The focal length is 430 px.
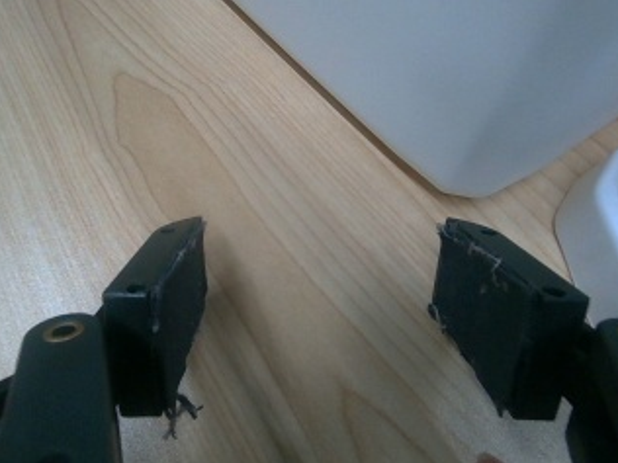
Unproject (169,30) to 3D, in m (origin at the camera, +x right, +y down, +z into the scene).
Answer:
(-0.053, -0.077, 0.157)

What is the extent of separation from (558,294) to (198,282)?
2.49 inches

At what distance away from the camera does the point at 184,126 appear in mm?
135

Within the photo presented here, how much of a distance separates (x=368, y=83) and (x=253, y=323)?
0.073m

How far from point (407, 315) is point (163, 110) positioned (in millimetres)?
99

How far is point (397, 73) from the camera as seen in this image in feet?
0.359

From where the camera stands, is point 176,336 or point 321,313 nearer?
point 176,336

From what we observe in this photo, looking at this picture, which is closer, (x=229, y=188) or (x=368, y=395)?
(x=368, y=395)

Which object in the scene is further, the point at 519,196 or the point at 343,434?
the point at 519,196

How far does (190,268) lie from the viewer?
80mm

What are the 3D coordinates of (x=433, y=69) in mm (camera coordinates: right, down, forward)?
(28, -37, 100)

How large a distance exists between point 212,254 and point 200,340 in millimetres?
23

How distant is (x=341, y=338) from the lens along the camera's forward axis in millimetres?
104

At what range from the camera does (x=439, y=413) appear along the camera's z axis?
0.097 metres

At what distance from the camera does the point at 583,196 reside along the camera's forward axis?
0.116 metres

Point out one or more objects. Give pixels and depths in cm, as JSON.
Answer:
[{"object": "wooden table", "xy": [12, 145], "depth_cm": 12.7}]

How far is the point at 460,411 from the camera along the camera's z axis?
3.84 inches

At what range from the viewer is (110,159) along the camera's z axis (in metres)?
0.126
